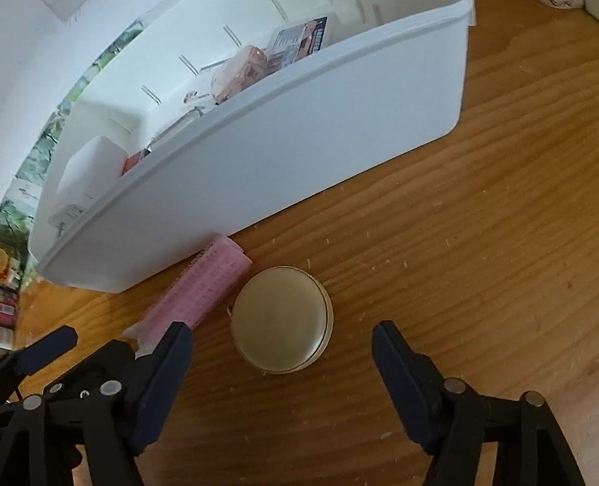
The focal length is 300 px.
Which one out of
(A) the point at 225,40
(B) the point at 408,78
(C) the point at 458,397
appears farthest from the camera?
(A) the point at 225,40

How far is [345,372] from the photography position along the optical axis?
0.13 meters

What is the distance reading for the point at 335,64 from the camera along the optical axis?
0.09 meters

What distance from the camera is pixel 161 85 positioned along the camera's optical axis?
286 mm

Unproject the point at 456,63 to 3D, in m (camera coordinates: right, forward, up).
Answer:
(0.068, 0.099, 0.076)

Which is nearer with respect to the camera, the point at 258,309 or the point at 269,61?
the point at 258,309

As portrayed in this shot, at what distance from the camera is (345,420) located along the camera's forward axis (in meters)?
0.12

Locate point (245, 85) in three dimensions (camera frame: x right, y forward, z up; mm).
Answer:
(-30, 153, 90)

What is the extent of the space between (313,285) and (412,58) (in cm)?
10.8

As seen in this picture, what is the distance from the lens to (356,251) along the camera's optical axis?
0.499ft

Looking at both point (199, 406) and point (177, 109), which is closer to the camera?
point (199, 406)

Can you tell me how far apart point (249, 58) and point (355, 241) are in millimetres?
129

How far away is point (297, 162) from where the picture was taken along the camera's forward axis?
138 millimetres

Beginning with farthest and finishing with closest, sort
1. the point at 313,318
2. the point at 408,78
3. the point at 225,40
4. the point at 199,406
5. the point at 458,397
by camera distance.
1. the point at 225,40
2. the point at 199,406
3. the point at 313,318
4. the point at 408,78
5. the point at 458,397

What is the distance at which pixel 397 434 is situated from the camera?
113mm

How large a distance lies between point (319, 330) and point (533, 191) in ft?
0.43

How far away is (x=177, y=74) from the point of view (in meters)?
0.28

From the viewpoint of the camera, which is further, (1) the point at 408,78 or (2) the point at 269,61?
(2) the point at 269,61

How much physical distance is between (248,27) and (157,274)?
0.26 meters

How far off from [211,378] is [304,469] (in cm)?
7.6

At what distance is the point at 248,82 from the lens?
154 millimetres

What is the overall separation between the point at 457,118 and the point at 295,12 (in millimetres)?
226

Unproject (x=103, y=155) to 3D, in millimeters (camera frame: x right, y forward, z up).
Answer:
(-125, 158, 57)
